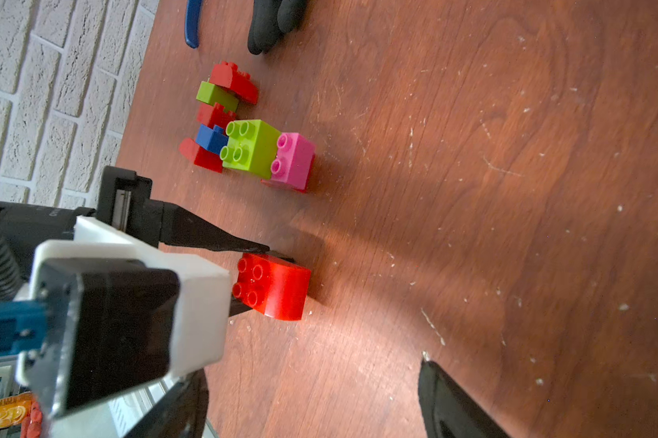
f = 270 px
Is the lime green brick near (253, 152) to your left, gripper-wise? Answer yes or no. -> yes
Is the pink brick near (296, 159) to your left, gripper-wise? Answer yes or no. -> yes
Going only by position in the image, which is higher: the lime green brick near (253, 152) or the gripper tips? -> the lime green brick near (253, 152)
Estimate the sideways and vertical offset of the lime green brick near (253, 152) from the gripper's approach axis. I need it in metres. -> 0.041 m left, 0.052 m up
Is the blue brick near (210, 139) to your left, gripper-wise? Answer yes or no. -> yes
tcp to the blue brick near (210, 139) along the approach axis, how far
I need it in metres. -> 0.203 m
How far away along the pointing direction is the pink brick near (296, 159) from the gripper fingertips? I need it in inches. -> 4.4 in
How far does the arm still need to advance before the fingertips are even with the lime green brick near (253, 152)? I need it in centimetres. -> 10.7 cm
